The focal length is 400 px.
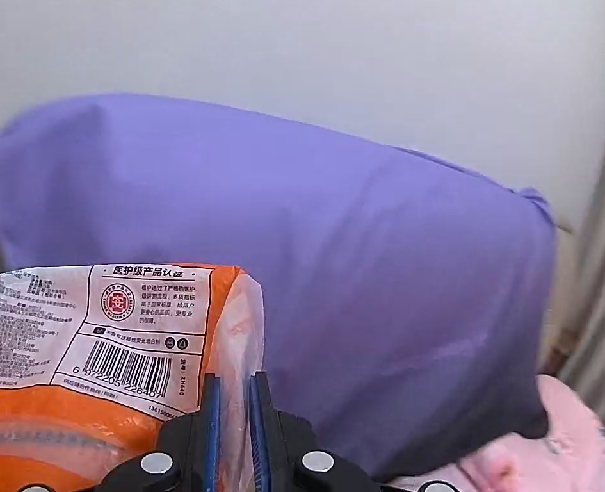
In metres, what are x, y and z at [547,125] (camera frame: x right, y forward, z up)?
(0.681, 0.902, 0.340)

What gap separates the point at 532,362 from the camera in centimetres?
87.6

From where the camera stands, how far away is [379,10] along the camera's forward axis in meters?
0.486

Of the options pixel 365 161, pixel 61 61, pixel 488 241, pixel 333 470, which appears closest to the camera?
pixel 333 470

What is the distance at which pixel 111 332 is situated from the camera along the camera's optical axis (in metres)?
0.141

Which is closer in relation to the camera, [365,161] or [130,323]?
[130,323]

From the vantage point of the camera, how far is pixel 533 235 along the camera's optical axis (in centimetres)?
79.4

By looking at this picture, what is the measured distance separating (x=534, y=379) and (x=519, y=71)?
0.742 meters

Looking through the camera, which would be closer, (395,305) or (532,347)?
(395,305)

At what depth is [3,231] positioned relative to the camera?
29.3 centimetres

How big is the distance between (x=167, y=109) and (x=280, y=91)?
157 mm

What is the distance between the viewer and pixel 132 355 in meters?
0.135

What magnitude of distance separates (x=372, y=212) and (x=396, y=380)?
25.8 centimetres

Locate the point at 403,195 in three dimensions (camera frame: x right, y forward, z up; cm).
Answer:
(13.1, 50.2, 6.6)

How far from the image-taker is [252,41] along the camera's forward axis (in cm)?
41.4

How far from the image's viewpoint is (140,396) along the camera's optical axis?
12.4 cm

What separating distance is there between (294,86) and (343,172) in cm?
12.8

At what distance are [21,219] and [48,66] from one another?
15.8 centimetres

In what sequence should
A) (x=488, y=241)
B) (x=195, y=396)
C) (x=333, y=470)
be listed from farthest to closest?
(x=488, y=241)
(x=195, y=396)
(x=333, y=470)

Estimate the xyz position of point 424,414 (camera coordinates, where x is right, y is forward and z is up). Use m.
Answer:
(0.202, 0.565, -0.256)

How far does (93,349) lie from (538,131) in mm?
1087

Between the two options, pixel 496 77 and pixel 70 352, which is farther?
pixel 496 77

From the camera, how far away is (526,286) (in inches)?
29.10
